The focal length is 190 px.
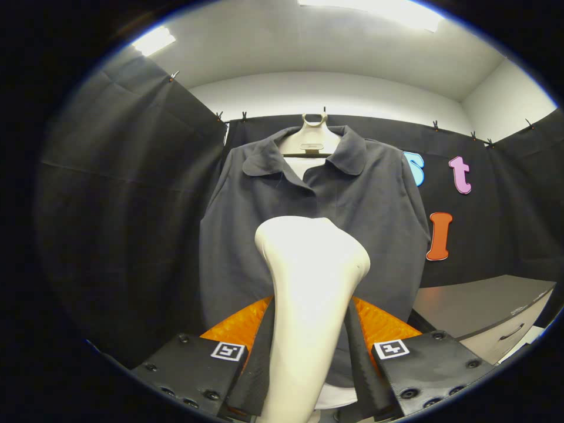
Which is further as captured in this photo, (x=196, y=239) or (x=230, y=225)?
(x=196, y=239)

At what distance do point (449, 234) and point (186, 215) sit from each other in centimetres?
156.2

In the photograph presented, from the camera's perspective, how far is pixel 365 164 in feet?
1.176

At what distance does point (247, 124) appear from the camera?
1.368 metres

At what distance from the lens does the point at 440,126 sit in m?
0.979

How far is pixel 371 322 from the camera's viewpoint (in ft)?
0.280

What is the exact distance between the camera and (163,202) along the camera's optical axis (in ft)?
2.629

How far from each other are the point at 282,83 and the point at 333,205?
7.429 feet

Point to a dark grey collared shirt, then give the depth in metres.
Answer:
(236, 235), 0.374 metres

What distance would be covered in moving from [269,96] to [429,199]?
6.371 feet

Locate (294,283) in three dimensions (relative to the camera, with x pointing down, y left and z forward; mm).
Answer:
(54, -7, 119)

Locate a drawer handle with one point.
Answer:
(512, 331)

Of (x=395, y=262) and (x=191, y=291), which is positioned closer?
(x=395, y=262)

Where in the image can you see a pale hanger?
(311, 137)

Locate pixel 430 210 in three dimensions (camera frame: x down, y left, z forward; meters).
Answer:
(-0.016, -0.876, 0.902)

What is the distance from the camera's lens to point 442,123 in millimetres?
1354

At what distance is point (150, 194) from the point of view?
0.726 metres

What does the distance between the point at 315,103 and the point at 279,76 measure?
2.689ft

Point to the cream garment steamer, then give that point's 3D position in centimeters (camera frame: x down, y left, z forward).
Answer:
(310, 276), at (5.0, -1.8, 12.1)

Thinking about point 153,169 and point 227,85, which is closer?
point 153,169

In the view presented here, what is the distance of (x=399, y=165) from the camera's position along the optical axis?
1.147 feet
